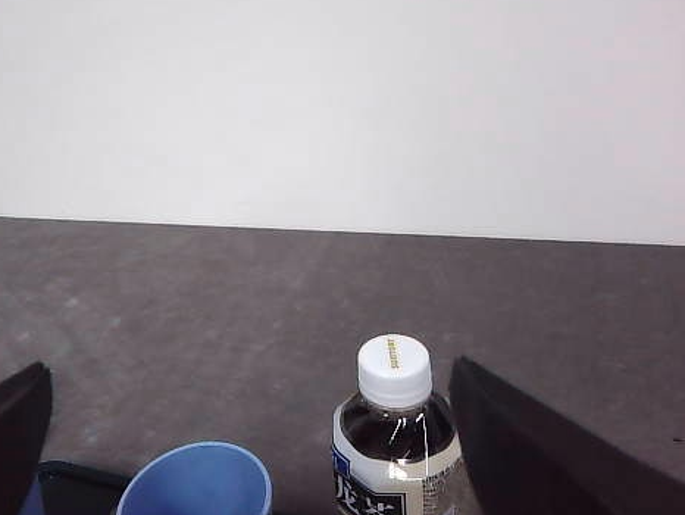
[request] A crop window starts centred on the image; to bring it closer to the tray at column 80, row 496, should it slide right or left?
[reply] left
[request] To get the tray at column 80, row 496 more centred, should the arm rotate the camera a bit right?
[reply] no
